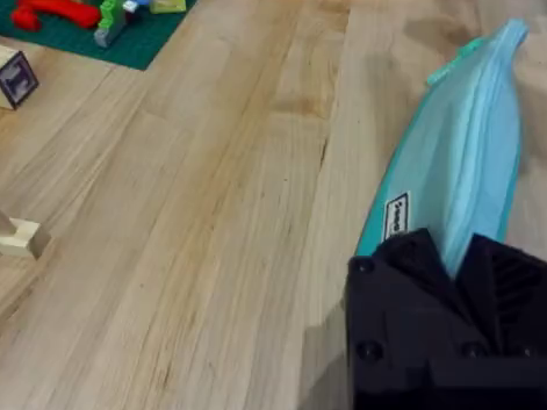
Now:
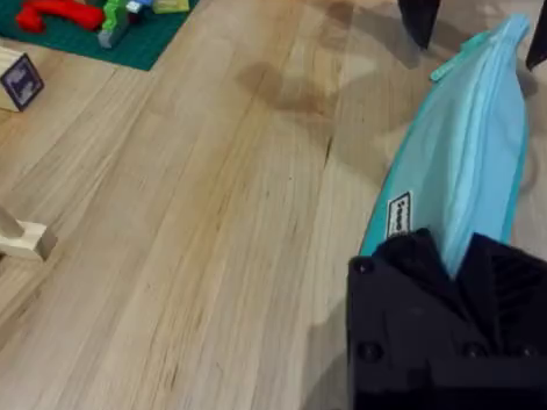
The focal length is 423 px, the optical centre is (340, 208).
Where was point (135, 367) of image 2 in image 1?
[127, 367]
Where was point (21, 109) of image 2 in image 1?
[15, 107]
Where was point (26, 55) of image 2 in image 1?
[21, 52]
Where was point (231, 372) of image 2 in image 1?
[225, 372]
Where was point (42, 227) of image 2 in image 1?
[35, 224]
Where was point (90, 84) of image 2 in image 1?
[85, 82]
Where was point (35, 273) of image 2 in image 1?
[27, 271]
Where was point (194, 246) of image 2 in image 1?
[188, 246]
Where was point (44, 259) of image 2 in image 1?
[36, 257]
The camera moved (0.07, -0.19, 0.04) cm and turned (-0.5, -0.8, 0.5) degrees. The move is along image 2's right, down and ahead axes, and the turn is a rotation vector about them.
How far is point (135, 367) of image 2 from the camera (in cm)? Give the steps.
Match in image 1: (127, 367)
Lens distortion: small
Without the rotation = (127, 367) rotated by (0.5, 0.8, -0.5) degrees = (136, 364)
Parallax in y = 364 - 367 = -3 px, too small to triangulate
Depth by eye ≈ 21.1 cm
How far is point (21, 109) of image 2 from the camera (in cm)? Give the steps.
Match in image 1: (15, 107)
Lens distortion: small
Without the rotation = (15, 107) rotated by (0.5, 0.8, -0.5) degrees = (23, 107)
Parallax in x = 23 - 21 = 2 px, too small to triangulate
Depth by eye ≈ 28.8 cm
